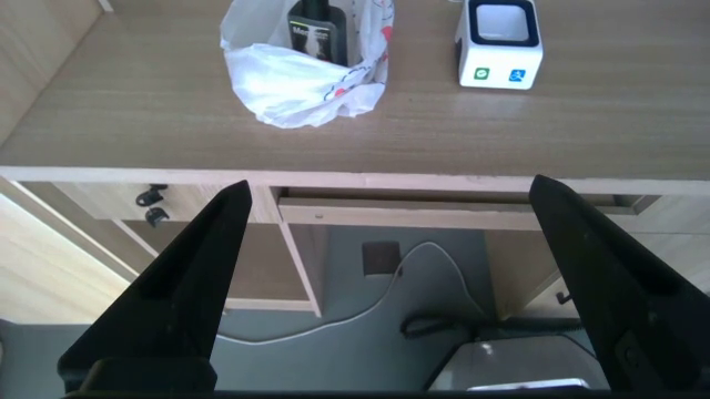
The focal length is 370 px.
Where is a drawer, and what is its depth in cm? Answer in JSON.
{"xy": [104, 198], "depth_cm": 49.4}
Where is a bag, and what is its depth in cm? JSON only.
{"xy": [296, 89], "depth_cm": 40.6}
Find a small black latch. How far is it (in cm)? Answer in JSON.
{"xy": [156, 214], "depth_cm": 47.6}
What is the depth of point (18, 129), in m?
0.45
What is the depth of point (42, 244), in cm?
56.6
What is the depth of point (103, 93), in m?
0.48
